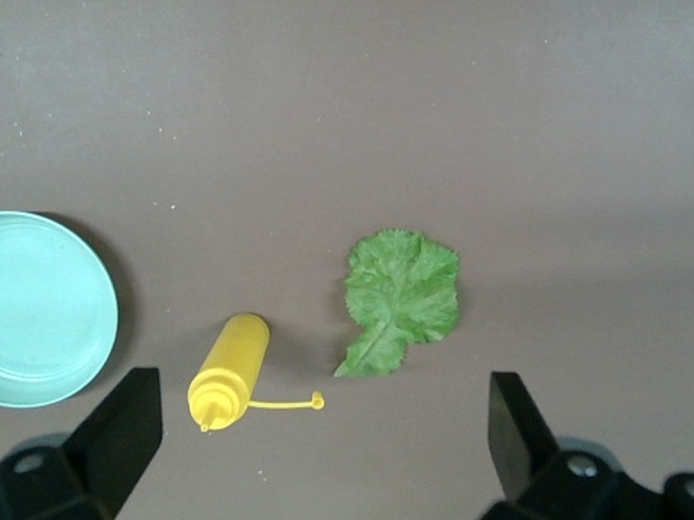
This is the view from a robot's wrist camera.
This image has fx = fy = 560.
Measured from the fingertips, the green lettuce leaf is 398 millimeters away.
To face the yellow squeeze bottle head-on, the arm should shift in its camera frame down.
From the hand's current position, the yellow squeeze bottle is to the left.
